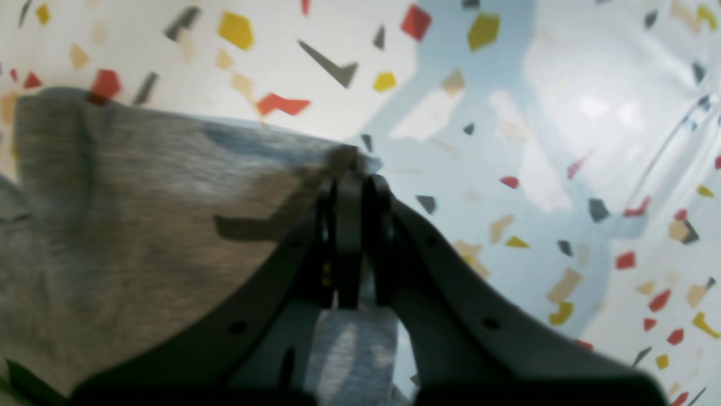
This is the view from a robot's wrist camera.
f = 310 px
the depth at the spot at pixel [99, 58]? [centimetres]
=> ~11.1 centimetres.
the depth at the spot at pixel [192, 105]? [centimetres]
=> ~11.6 centimetres.
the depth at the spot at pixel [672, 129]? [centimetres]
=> ~12.3 centimetres.
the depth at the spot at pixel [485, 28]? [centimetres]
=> ~11.3 centimetres.
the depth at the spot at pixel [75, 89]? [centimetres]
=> ~11.3 centimetres.
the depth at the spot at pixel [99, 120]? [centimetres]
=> ~11.5 centimetres.
